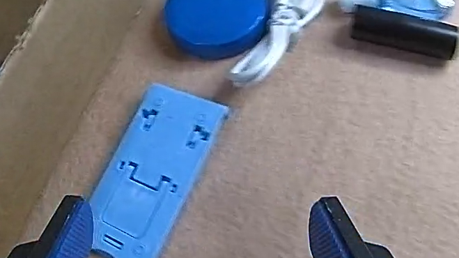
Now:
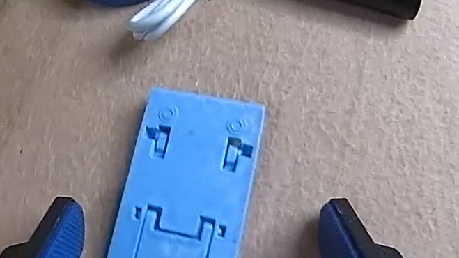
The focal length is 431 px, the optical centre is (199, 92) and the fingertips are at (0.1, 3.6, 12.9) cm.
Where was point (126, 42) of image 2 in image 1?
[225, 89]
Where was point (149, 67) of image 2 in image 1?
[247, 108]
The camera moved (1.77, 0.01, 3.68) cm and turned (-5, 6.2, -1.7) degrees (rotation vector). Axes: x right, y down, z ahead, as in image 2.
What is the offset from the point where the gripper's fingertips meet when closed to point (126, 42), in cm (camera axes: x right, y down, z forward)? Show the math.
Same point in image 1: (225, 89)
Lens distortion: small
Corrected for the turn = (225, 89) rotated by (5, -6.2, 1.7) degrees = (179, 51)
Shift in x = 179 - 126 = 53 px
Pixels from centre = 179 - 199 = -20 px
Depth = (focal length * move right - pixels from centre * move ahead) / shift = (431 * 1.77 - (-20) * 3.68) / 53 = (762.87 - (-73.6)) / 53 = 836.47 / 53 = 15.8 cm
Right of the camera = (x - centre x) * depth / focal length = (126 - 199) * 15.8 / 431 = -2.7 cm
Down from the camera = (y - centre y) * depth / focal length = (42 - 92) * 15.8 / 431 = -1.8 cm
From the fingertips = (right, down, depth) - fingertips = (-2.7, -1.8, 15.8) - (0.1, 3.6, 12.9) = (-2.8, -5.4, 2.9) cm
If I closed now, would that point be between the fingertips? no
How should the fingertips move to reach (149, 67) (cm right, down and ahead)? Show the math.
Same point in image 1: (247, 108)
Lens distortion: small
Corrected for the turn = (247, 108) rotated by (5, -6.2, 1.7) degrees = (200, 71)
Shift in x = 200 - 149 = 51 px
Pixels from centre = 200 - 199 = 1 px
Depth = (focal length * move right - pixels from centre * move ahead) / shift = (431 * 1.77 - 1 * 3.68) / 51 = (762.87 - 3.68) / 51 = 759.19 / 51 = 14.9 cm
Right of the camera = (x - centre x) * depth / focal length = (149 - 199) * 14.9 / 431 = -1.7 cm
Down from the camera = (y - centre y) * depth / focal length = (67 - 92) * 14.9 / 431 = -0.9 cm
From the fingertips = (right, down, depth) - fingertips = (-1.7, -0.9, 14.9) - (0.1, 3.6, 12.9) = (-1.8, -4.5, 2.0) cm
If I closed now, would that point be between the fingertips? no
